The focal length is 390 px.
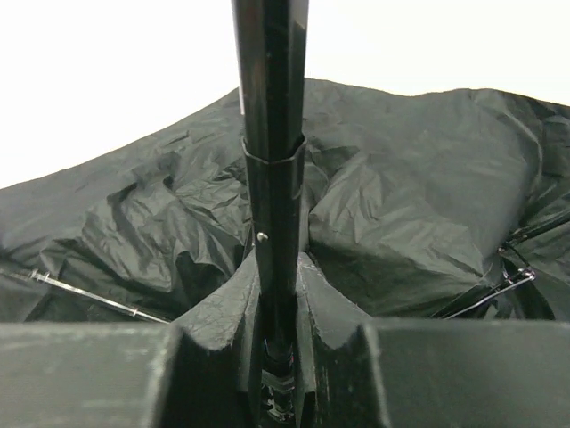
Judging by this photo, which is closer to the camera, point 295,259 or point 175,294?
point 295,259

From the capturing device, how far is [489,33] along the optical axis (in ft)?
1.459

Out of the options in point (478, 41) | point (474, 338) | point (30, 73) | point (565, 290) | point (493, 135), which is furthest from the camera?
point (30, 73)

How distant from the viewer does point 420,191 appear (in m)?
0.304

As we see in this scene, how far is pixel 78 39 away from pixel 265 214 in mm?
645

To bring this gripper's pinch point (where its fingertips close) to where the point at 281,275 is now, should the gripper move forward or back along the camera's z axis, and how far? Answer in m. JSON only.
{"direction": "back", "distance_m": 0.058}

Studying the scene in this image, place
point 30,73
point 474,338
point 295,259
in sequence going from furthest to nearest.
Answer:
point 30,73
point 295,259
point 474,338

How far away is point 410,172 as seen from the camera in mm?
320

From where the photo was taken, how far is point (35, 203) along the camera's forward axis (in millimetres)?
359

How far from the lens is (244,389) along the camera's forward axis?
0.074 metres

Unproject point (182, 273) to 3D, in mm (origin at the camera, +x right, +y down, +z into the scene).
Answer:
(-79, 45, 296)

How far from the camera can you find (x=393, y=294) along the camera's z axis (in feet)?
0.875

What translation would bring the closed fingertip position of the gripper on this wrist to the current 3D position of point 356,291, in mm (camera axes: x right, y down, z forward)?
(54, 37, 128)

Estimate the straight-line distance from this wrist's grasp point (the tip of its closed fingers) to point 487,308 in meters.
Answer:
0.184

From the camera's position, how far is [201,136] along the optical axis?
41.0 cm

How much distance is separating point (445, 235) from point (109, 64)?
589mm

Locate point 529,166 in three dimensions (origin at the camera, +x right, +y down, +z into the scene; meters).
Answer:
(0.204, -0.040, 0.319)

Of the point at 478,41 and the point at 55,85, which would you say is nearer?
the point at 478,41

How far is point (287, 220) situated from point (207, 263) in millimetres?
231

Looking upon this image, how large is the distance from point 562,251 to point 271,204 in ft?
1.001

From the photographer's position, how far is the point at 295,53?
0.175 feet

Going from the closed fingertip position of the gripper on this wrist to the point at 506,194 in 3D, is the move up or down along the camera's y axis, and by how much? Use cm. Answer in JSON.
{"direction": "up", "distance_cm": 3.3}

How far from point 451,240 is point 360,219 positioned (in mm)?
65

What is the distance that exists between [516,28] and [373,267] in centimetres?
34.0

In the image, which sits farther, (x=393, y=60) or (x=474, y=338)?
(x=393, y=60)

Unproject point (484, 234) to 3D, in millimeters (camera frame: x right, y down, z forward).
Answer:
(143, 15, 275)

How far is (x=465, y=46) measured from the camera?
1.565 feet
